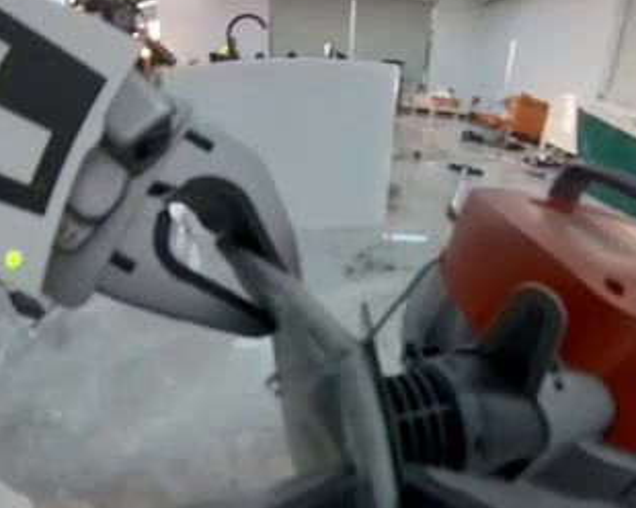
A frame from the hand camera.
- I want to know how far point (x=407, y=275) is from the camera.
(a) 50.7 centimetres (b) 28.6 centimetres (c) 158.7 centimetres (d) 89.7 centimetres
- (d) 89.7 centimetres
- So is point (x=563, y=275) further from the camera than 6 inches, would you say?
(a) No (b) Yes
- (a) No
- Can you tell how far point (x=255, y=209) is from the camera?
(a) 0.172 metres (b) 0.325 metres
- (a) 0.172 metres
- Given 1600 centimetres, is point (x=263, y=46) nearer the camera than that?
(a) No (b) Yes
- (b) Yes
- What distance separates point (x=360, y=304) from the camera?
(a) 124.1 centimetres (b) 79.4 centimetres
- (b) 79.4 centimetres
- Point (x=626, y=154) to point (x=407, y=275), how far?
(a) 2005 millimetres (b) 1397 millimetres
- (a) 2005 millimetres
